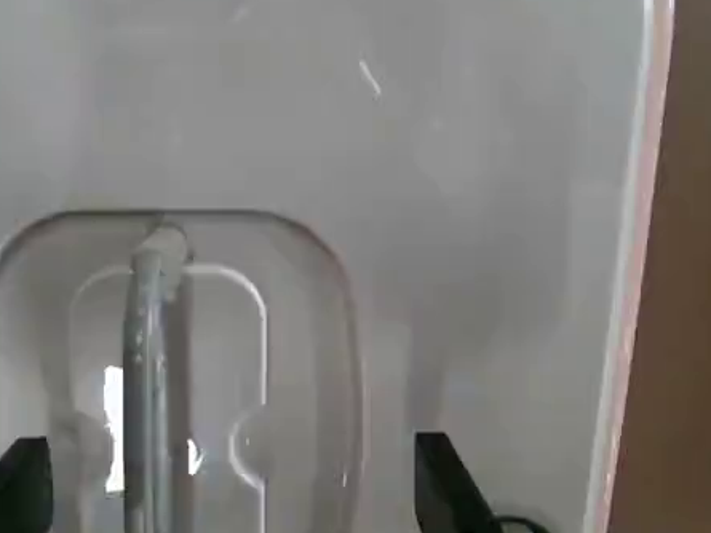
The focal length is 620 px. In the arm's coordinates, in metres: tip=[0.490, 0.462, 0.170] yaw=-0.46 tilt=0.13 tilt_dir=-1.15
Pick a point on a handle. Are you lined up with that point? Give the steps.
Handle: pixel (147, 428)
Going straight down, the gripper lands at: (236, 418)
Gap right in the image ~ -0.023 m
Gap up in the image ~ 0.002 m
Image right, in the arm's axes = (cos(yaw), sin(yaw)) = (cos(-0.46), sin(-0.46)) = (0.896, -0.444)
Image up, in the arm's axes = (-sin(yaw), cos(yaw)) = (0.444, 0.896)
Move = gap right * image right + gap up * image up = -0.023 * (0.896, -0.444) + 0.002 * (0.444, 0.896) = (-0.020, 0.012) m
New position = tip + move = (0.490, 0.462) + (-0.020, 0.012) = (0.470, 0.474) m
Length of the move = sqrt((-0.020)**2 + 0.012**2) = 0.023 m
Lined up (within 0.02 m)? 0.023 >= 0.02, so no
